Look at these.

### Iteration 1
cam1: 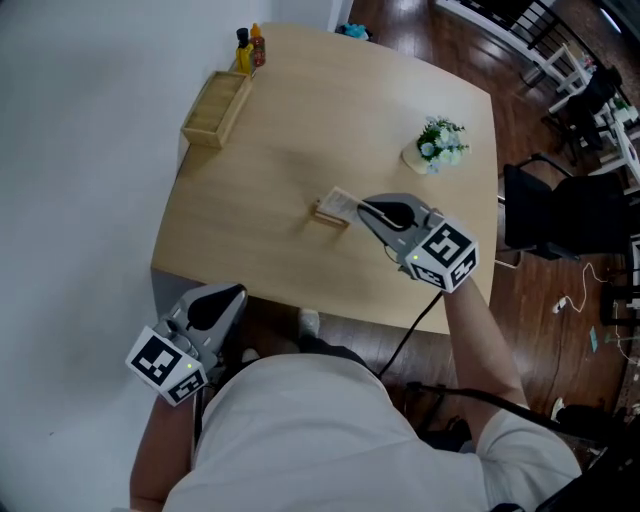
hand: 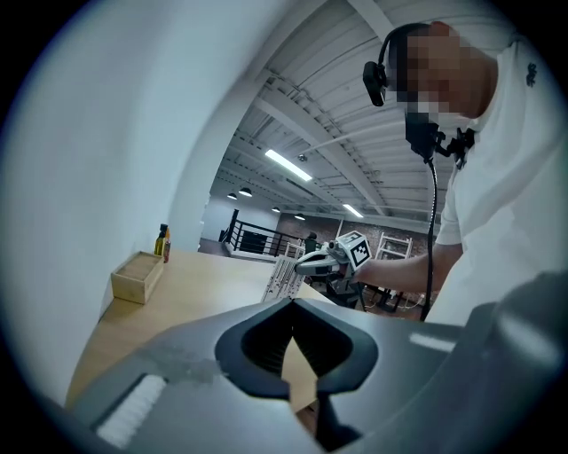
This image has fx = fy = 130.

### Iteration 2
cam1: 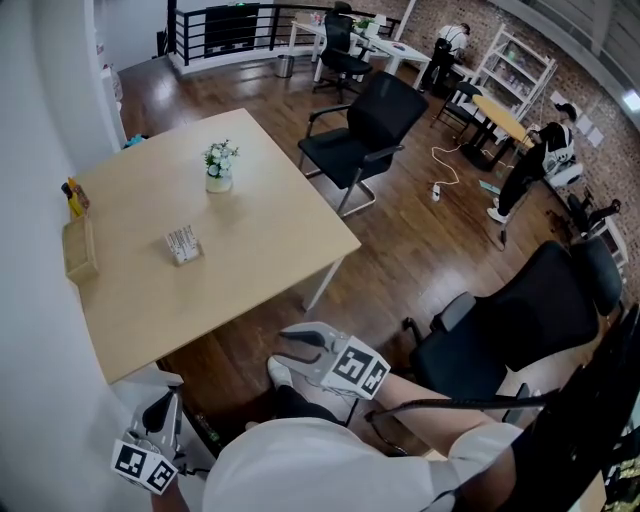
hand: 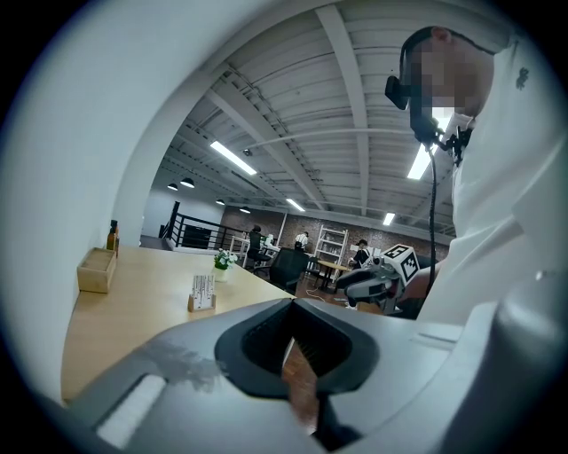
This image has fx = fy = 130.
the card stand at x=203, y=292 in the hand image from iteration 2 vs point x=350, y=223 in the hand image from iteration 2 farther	Point x=350, y=223 in the hand image from iteration 2.
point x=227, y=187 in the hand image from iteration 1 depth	4.67 meters.
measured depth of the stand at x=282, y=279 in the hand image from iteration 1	0.34 meters.
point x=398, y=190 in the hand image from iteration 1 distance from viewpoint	2.95 meters.
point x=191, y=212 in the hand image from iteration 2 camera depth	4.28 meters.
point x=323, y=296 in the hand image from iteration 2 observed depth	3.13 meters.
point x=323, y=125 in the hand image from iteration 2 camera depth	1.94 meters.
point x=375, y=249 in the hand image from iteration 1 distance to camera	3.99 meters.
